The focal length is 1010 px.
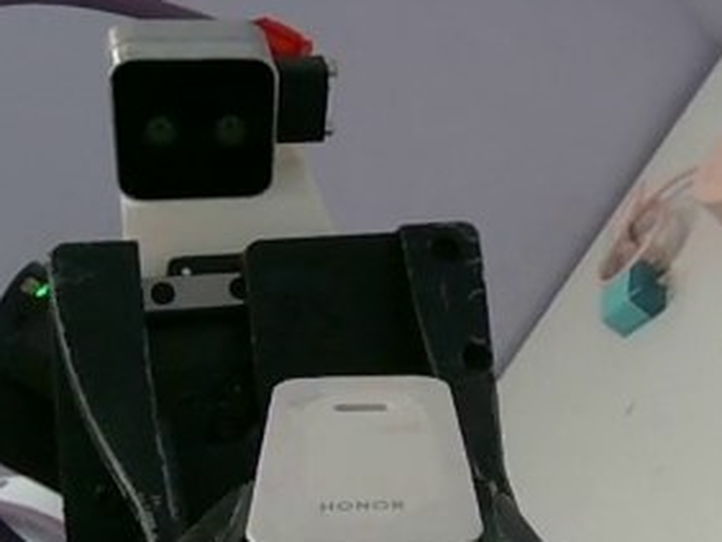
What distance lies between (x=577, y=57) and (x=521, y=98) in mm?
69

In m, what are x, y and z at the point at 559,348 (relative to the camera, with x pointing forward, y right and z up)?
(0.840, 0.167, -0.066)

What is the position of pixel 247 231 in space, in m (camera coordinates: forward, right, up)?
(0.277, -0.031, 0.010)

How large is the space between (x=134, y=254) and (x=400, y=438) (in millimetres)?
125

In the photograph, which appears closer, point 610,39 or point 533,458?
point 533,458

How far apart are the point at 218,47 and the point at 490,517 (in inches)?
6.44

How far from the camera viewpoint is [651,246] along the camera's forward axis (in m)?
0.782

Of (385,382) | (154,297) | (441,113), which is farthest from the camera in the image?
(441,113)

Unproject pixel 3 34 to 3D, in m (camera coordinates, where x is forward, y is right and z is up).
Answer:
(0.786, -0.266, 0.174)

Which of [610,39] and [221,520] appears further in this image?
[610,39]

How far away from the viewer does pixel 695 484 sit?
57.6cm

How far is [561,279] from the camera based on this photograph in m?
0.931

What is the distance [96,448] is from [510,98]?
29.69 inches

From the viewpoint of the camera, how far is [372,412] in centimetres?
14.8

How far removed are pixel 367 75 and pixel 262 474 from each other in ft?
2.546

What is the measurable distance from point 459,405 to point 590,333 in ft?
2.000

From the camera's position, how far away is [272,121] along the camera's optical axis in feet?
0.888

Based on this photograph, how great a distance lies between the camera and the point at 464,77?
906 millimetres

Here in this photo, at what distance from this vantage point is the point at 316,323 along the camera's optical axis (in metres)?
0.256

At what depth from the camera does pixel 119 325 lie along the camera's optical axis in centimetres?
23.3

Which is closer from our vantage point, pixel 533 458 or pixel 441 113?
pixel 533 458

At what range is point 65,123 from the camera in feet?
2.620

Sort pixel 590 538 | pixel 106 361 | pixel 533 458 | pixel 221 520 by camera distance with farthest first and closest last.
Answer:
pixel 533 458, pixel 590 538, pixel 106 361, pixel 221 520
